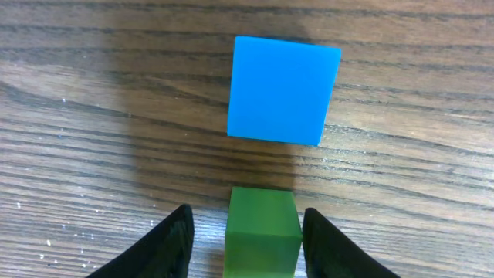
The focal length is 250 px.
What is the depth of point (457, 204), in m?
0.109
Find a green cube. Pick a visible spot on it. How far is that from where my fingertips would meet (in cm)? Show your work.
Where the fingertips would meet: pixel (246, 219), depth ≈ 9.9 cm
Green cube: pixel (263, 231), depth ≈ 8.5 cm
Ahead = object depth - fingertip depth = 8.5 - 9.9 = -1.4 cm
Right of the fingertips ≈ 0.6 cm
Down from the fingertips ≈ 0.0 cm
Distance = √(ahead² + right² + down²) = √((-1.4)² + 0.6² + 0.0²) = 1.5 cm
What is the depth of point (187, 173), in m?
0.105
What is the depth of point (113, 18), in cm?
8.5
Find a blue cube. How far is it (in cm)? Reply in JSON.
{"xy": [283, 91], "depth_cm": 6.9}
